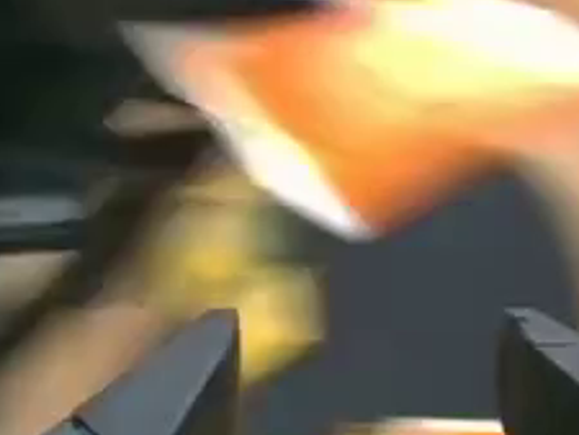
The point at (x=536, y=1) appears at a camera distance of 50.4 cm.
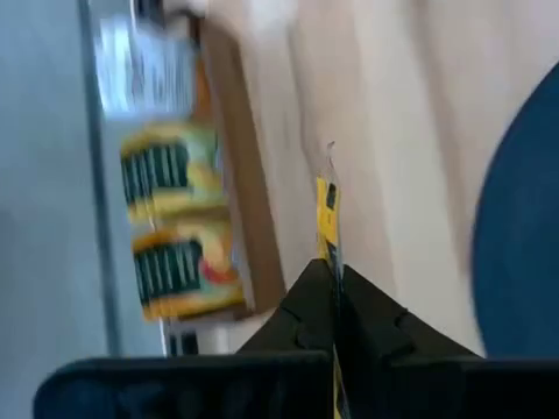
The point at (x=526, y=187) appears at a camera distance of 23.0 cm.
